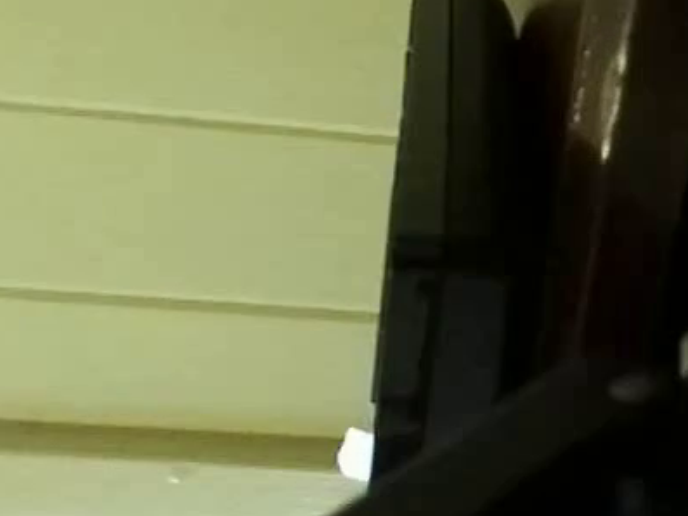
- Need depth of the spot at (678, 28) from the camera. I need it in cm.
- about 18.2 cm
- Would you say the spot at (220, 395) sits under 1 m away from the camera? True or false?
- true
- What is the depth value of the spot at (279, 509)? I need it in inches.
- about 22.3 in
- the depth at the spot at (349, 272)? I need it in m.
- about 0.521 m
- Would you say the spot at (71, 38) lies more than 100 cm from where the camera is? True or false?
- false
